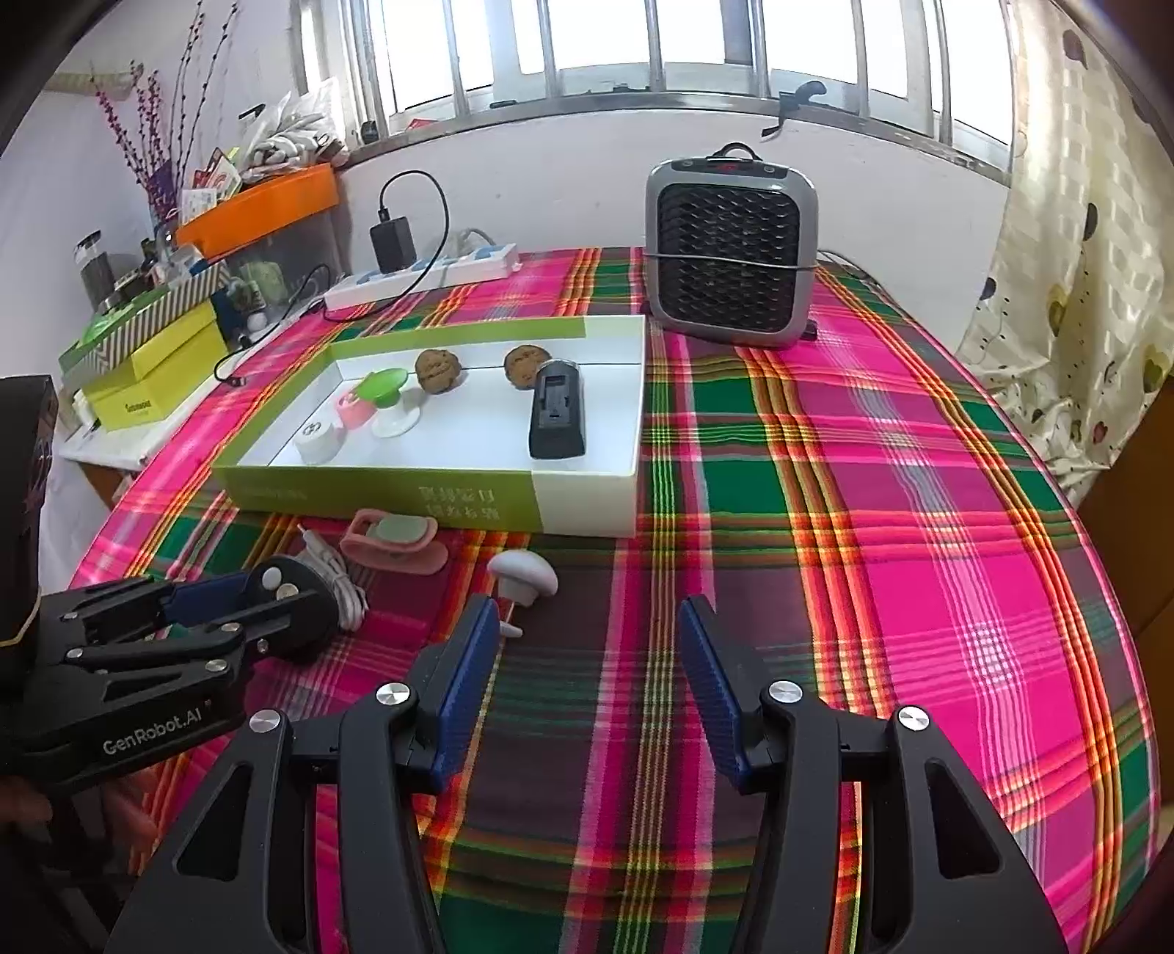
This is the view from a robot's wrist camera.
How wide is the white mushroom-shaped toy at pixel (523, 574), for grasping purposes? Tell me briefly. Close to 0.020 m.
